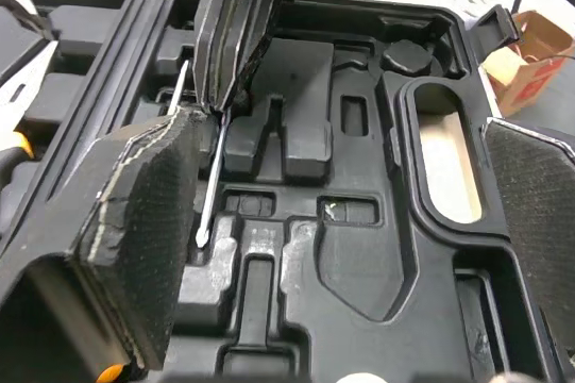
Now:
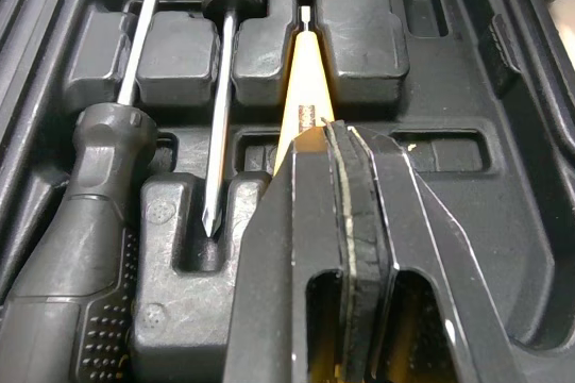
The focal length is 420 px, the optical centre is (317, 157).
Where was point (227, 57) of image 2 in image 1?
[222, 139]
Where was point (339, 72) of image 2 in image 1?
[289, 156]
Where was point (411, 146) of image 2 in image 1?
[332, 204]
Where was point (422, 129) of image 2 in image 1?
[339, 194]
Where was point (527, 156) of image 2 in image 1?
[398, 217]
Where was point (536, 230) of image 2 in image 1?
[397, 261]
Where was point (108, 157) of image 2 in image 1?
hidden
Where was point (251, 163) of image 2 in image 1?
[230, 206]
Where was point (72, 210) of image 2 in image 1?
hidden
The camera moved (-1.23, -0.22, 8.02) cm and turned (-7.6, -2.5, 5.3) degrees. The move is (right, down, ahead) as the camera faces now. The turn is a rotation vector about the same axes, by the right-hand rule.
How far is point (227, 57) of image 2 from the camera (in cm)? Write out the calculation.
In image 1: (222, 139)
Lens distortion: small
With the camera's turn undone = (222, 139) rotated by (7.6, 2.5, -5.3) degrees = (236, 91)
Shift in y = 91 - 57 = 34 px
Pixels from centre = 91 - 157 = -66 px
Depth = (focal length * move down - pixels from centre * move ahead) / shift = (420 * (-0.22) - (-66) * 8.02) / 34 = (-92.4 - (-529.32)) / 34 = 436.92 / 34 = 12.9 cm
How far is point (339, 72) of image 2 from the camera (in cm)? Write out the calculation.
In image 1: (289, 156)
Lens distortion: small
With the camera's turn undone = (289, 156) rotated by (7.6, 2.5, -5.3) degrees = (305, 102)
Shift in x = 305 - 339 = -34 px
Pixels from centre = 305 - 317 = -12 px
Depth = (focal length * move right - pixels from centre * move ahead) / shift = (420 * (-1.23) - (-12) * 8.02) / (-34) = (-516.6 - (-96.24)) / (-34) = -420.36 / (-34) = 12.4 cm
